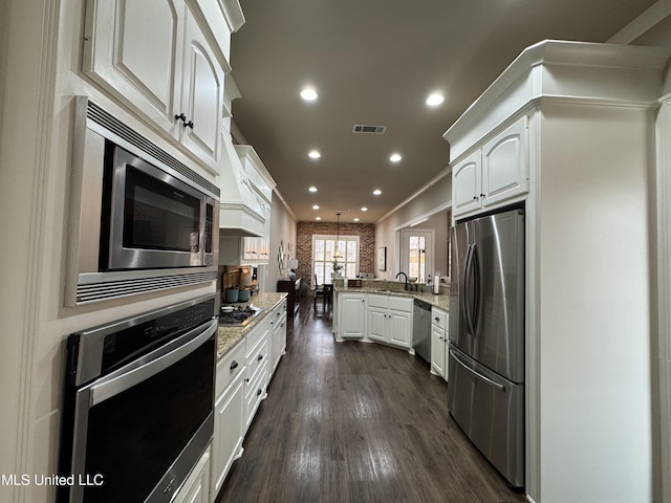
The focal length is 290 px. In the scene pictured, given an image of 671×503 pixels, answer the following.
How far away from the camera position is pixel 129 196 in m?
0.71

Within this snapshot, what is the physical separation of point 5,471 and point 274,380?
9.46 feet

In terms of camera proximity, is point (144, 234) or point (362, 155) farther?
point (362, 155)

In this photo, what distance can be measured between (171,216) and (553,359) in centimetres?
203

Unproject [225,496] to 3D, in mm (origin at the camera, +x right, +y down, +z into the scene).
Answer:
(-632, 1413, 1646)

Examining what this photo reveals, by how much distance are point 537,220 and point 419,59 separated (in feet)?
4.73

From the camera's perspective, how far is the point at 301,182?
5.65 metres

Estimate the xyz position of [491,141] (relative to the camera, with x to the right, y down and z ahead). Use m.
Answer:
(1.11, -0.78, 2.03)

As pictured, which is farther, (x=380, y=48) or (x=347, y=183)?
(x=347, y=183)

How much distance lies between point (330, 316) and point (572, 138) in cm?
614

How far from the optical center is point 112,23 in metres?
0.65

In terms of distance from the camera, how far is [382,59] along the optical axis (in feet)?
6.98

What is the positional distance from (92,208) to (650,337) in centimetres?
257

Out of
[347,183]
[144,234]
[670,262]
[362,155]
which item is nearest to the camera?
[144,234]

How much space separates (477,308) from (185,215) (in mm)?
1930

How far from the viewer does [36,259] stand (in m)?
0.53

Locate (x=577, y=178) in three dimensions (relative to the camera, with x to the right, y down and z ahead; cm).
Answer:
(140, -42, 165)

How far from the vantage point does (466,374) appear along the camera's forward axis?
7.19 ft

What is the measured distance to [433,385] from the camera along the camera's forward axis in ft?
10.5

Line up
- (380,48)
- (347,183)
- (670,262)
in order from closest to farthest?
(670,262)
(380,48)
(347,183)

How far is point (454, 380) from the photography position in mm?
2393

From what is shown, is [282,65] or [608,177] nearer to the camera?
[608,177]

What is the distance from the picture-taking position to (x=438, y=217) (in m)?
8.11
